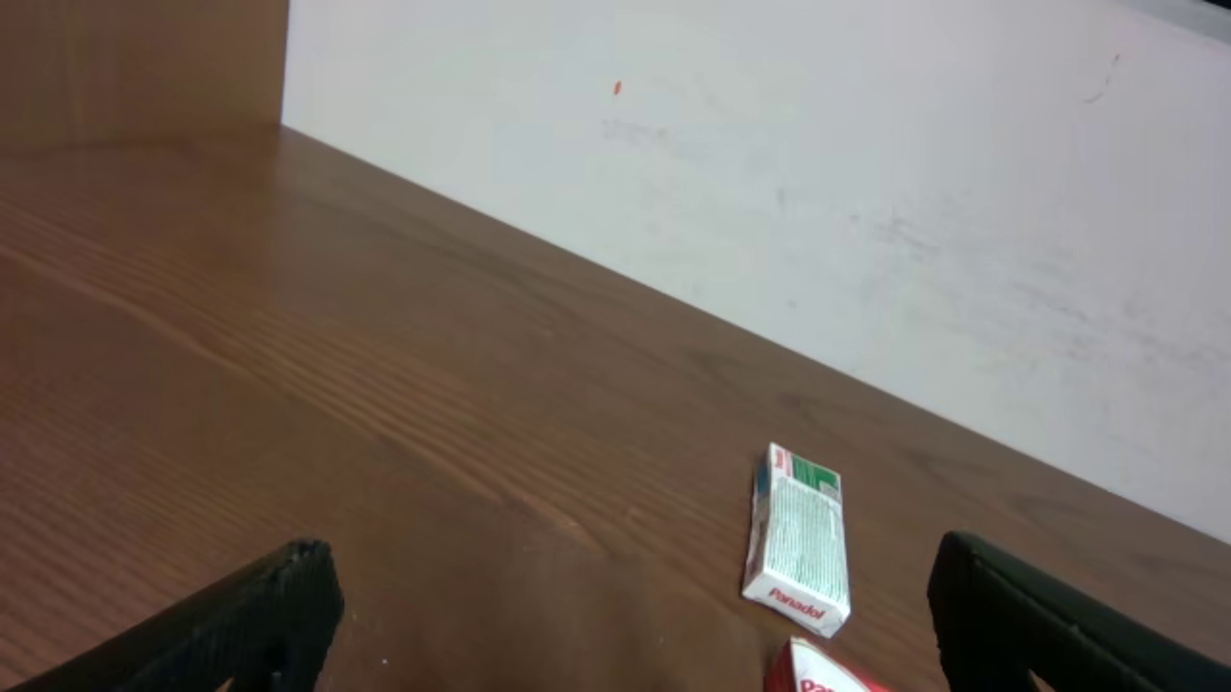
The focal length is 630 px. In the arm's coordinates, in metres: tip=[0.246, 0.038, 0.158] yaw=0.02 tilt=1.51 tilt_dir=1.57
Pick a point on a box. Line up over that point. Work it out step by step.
Box: pixel (799, 543)
Where the gripper would land: below the picture
Offset right in the picture ~ 0.152 m
Offset up in the picture ~ 0.173 m
Picture right, in the arm's axes = (cos(yaw), sin(yaw)) = (cos(0.02), sin(0.02)) = (1.000, 0.020)
Picture up, in the arm's axes = (-sin(yaw), cos(yaw)) = (-0.020, 1.000)
Move = offset right * picture right + offset up * picture up = 0.152 * (1.000, 0.020) + 0.173 * (-0.020, 1.000) = (0.149, 0.176) m
New position = tip + move = (0.246, 0.038) + (0.149, 0.176) = (0.395, 0.214) m
Length of the move = sqrt(0.149**2 + 0.176**2) = 0.231 m
Lined up already (within 0.02 m)? 0.231 >= 0.02, so no
